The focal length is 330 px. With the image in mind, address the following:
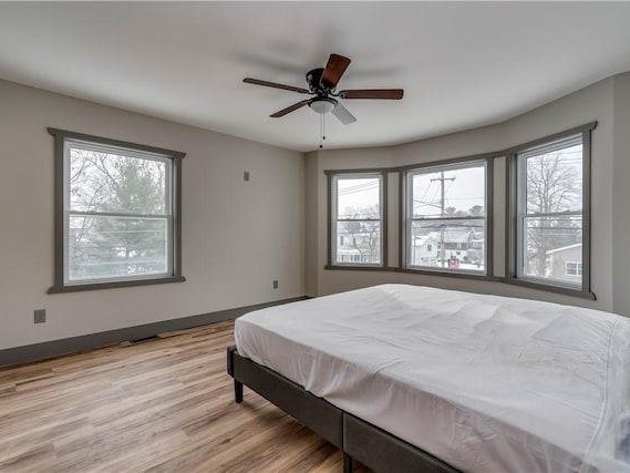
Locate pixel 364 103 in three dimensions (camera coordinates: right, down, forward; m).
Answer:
(0.52, -1.39, 3.39)

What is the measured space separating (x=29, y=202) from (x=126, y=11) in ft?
7.09

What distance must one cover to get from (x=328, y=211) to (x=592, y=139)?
3350mm

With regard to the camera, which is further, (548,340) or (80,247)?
(80,247)

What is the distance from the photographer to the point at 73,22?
2164mm

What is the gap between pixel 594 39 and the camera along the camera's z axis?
222 centimetres

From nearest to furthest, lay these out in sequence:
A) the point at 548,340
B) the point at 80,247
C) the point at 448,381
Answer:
1. the point at 448,381
2. the point at 548,340
3. the point at 80,247

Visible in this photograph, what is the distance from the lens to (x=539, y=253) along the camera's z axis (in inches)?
141

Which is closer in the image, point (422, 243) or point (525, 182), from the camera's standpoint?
point (525, 182)

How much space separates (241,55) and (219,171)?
2.18m

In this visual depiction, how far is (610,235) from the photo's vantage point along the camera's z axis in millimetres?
2779

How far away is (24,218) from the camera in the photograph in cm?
312

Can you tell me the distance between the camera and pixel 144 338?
3.81 meters

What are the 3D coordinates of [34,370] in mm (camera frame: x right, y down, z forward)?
(-2483, 1190, 2961)

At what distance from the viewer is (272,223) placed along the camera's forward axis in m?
5.15

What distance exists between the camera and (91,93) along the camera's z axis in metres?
3.27

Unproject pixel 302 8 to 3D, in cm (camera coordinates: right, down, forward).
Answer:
(-7, -138, 197)

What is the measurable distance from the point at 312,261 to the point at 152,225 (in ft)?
8.09

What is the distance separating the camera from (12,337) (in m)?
3.08

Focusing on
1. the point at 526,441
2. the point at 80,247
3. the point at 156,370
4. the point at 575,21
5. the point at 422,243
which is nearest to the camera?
the point at 526,441

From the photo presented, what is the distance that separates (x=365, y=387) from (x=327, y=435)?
405 mm

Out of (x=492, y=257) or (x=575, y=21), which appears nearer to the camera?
(x=575, y=21)

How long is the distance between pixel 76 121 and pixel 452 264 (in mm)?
4758
